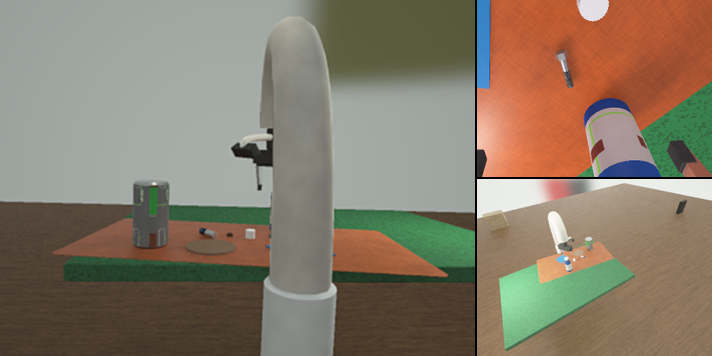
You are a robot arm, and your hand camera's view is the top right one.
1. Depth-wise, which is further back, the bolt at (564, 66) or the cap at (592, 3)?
the bolt
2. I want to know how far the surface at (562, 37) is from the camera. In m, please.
0.18 m
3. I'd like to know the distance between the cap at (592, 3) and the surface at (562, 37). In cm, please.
4 cm
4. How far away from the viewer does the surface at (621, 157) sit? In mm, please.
164 mm
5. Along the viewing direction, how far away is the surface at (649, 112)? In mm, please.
243 mm
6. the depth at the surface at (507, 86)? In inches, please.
8 in
